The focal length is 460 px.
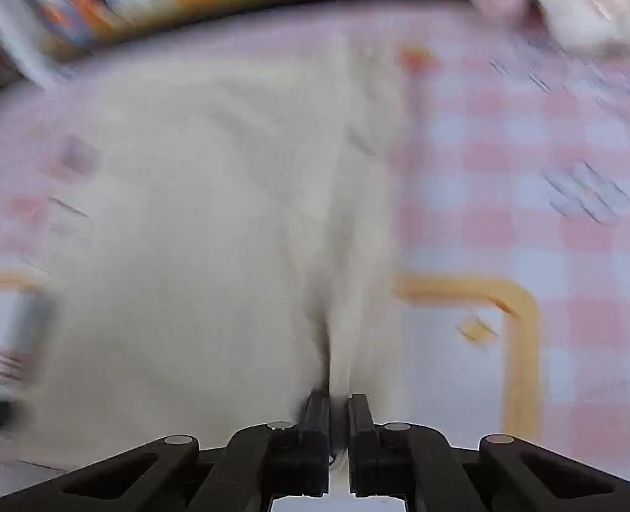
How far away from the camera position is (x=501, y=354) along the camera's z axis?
0.619 feet

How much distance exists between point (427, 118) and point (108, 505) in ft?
0.930

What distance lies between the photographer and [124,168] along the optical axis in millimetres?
361

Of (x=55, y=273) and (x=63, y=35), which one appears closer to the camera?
(x=55, y=273)

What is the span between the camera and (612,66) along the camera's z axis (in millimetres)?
276

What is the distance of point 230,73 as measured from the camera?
1.269 ft

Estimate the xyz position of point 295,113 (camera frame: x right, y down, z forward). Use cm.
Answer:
(-1.4, -10.1, 32.3)

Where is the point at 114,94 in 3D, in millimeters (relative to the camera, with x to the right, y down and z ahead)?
(-223, -183, 468)

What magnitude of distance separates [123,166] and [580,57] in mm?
371

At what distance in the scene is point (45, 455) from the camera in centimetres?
21.2

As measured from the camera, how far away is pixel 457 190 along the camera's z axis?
24.8cm

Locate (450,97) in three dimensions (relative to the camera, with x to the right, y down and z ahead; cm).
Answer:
(9.0, -10.8, 29.7)

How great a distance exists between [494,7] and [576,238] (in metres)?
0.222

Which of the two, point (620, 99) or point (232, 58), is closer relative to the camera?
point (620, 99)

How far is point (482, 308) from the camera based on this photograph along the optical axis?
20.4 centimetres

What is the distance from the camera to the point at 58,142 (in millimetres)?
457

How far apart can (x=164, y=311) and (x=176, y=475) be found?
0.194 metres

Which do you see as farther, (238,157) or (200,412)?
(238,157)

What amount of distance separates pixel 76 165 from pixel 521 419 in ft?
1.373

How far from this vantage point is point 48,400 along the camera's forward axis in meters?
0.246

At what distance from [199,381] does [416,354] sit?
0.312ft

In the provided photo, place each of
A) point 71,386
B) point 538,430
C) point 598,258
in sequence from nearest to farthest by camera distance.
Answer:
point 538,430 < point 598,258 < point 71,386

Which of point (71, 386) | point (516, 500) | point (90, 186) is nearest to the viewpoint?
point (516, 500)
